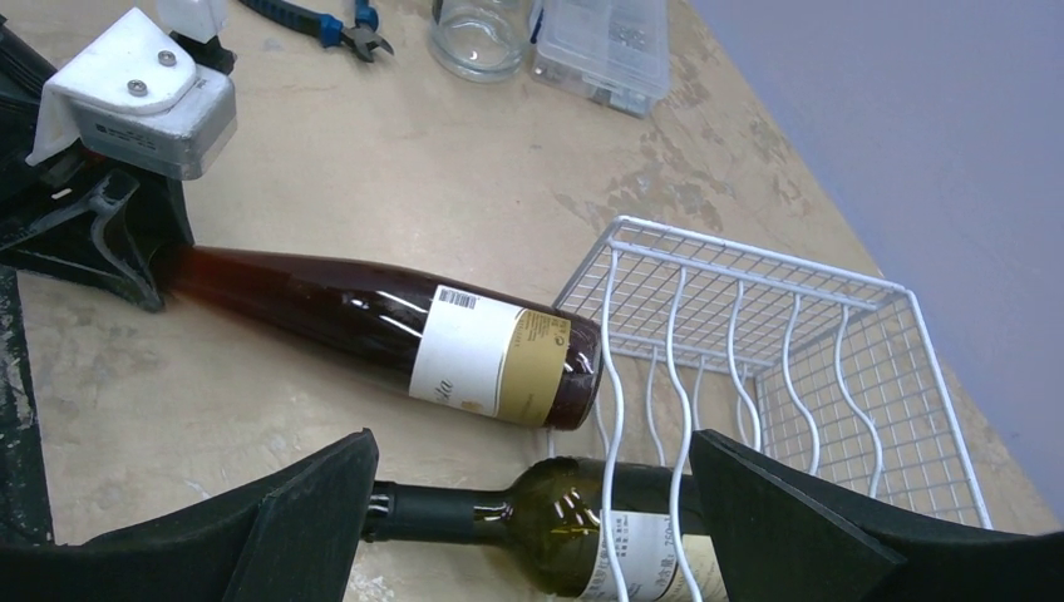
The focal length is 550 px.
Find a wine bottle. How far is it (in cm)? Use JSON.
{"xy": [482, 351], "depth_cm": 30.0}
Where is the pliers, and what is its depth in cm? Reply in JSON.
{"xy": [315, 24], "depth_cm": 45.3}
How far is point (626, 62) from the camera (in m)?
0.530
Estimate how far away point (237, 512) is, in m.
0.083
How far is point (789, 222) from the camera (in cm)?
56.9
